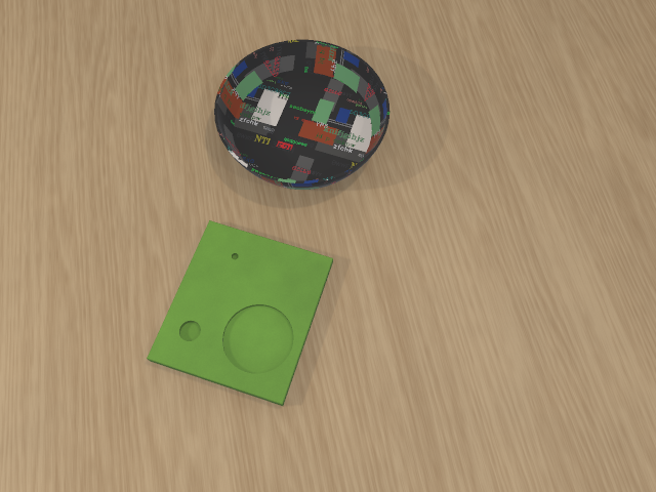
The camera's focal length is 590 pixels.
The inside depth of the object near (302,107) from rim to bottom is 2.6 cm.
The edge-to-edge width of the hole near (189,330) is 1.5 cm.
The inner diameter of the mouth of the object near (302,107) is 13.1 cm.
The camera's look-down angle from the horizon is 66°.
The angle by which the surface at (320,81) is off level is 0°.
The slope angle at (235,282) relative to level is 0°.
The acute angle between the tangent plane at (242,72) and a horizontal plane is 73°.
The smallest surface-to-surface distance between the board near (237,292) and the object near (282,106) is 4.1 cm.
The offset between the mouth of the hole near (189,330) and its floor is 0.4 cm.
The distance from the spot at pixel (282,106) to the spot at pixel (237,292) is 16.7 cm.
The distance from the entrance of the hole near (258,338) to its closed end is 0.3 cm.
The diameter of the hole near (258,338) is 4.9 cm.
